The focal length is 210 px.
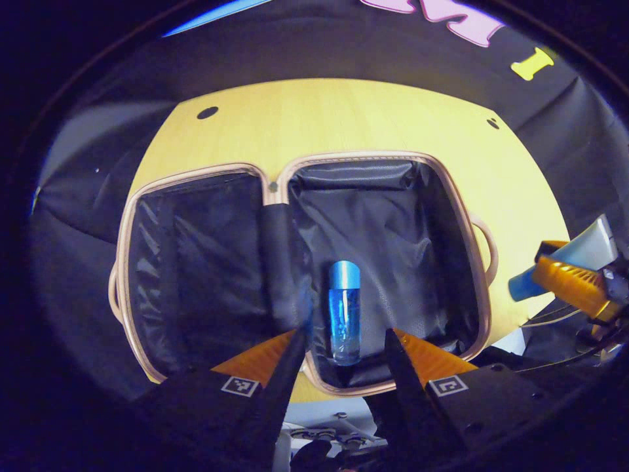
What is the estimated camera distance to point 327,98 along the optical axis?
1.320 feet

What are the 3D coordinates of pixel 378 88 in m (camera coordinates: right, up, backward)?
(0.152, 0.460, -0.416)

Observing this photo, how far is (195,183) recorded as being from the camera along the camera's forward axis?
24.9 cm

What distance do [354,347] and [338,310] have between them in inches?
2.38

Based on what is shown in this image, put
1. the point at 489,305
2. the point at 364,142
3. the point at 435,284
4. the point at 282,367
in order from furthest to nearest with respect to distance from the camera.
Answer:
the point at 364,142
the point at 435,284
the point at 489,305
the point at 282,367

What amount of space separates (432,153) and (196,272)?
1.560 ft

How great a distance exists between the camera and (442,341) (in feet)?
0.705

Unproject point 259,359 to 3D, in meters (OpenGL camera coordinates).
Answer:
(-0.033, -0.075, -0.094)

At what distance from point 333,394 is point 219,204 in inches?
11.41

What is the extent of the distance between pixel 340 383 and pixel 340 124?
0.489 metres

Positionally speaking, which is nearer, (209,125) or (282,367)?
(282,367)

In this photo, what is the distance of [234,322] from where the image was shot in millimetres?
208

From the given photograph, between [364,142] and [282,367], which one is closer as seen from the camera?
[282,367]

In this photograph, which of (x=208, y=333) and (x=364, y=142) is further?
(x=364, y=142)

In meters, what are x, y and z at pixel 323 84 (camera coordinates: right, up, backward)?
(0.003, 0.460, -0.425)

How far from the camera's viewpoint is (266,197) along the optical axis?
0.792 ft

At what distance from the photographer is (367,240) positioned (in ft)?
0.912

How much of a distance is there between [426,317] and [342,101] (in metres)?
0.527

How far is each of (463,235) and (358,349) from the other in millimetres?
211

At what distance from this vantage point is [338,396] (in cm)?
16.6

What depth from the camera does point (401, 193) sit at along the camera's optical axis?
0.292 m

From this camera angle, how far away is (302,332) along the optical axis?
0.458 ft

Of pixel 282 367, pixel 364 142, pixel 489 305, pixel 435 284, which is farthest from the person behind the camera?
pixel 364 142
